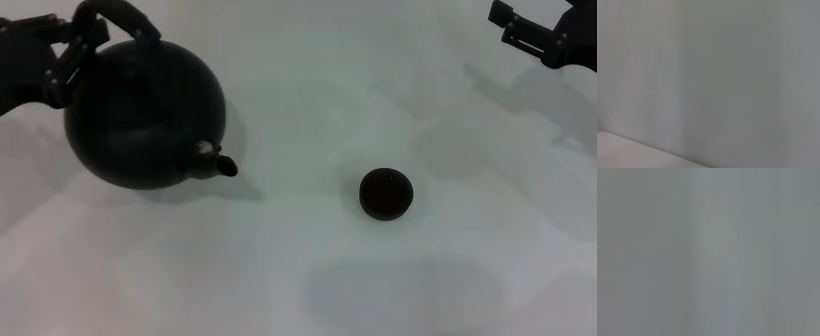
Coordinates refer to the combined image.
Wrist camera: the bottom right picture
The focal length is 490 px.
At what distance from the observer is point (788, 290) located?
0.746 meters

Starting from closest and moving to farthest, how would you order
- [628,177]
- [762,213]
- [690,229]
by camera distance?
[628,177] → [690,229] → [762,213]

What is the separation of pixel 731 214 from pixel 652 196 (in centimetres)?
13.8

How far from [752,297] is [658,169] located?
0.247 m

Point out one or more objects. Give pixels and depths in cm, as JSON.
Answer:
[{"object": "pale wall", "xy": [654, 199], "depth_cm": 52.2}]

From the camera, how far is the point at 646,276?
527 millimetres

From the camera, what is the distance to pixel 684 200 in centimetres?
55.7

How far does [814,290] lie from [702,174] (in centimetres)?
32.7

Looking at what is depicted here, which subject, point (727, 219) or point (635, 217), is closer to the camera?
point (635, 217)

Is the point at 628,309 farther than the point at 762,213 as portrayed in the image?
No

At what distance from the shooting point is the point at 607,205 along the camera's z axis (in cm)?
47.5

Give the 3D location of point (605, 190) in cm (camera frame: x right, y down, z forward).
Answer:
(-10.1, -6.1, 47.0)

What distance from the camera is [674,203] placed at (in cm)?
54.5

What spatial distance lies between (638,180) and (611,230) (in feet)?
0.201

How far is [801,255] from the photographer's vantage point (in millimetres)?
762

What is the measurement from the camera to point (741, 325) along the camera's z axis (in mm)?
670

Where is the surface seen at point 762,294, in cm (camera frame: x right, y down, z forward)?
(7.4, 5.9, 69.5)

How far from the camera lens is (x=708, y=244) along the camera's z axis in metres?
0.598
